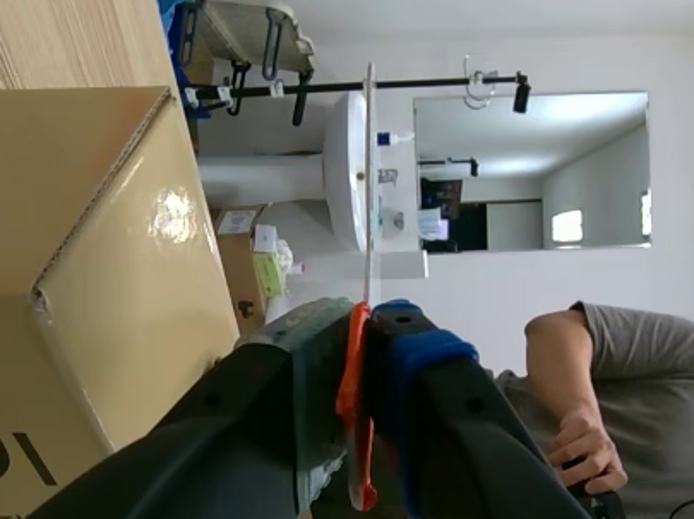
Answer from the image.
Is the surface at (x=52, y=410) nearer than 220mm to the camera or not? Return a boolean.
True
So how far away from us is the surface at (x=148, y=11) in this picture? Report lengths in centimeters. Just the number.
47.5
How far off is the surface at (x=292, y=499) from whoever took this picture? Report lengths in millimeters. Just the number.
102
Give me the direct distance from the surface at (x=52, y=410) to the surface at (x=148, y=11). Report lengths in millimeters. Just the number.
386
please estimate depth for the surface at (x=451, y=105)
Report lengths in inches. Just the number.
105.7
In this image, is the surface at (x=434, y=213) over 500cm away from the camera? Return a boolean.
False
